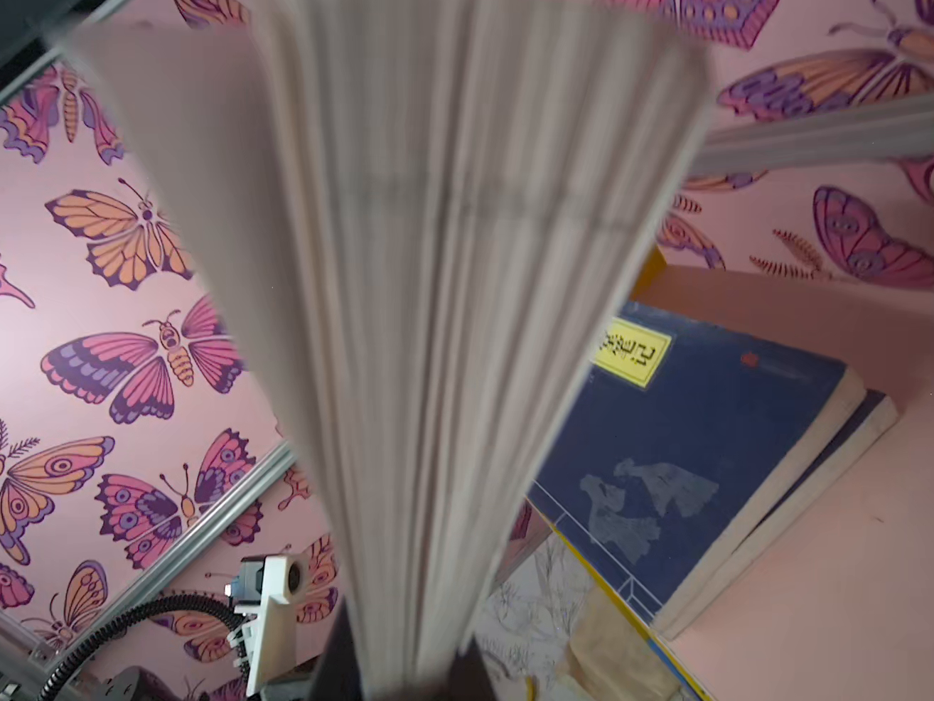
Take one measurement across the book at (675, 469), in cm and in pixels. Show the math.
True size ≈ 13.0 cm
Opposite edges: (610, 585), (751, 337)
Apparent size = √((751 − 610)² + (585 − 337)²) = 285 px
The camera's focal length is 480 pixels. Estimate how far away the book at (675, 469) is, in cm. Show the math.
Distance from the camera = focal length × true size ÷ apparent size = 480 × 13.0 ÷ 285 = 21.9 cm
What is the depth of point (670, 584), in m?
0.197
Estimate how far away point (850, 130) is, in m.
0.367
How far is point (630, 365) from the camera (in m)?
0.284
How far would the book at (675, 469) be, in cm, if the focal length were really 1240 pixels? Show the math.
Distance from the camera = focal length × true size ÷ apparent size = 1240 × 13.0 ÷ 285 = 56.6 cm
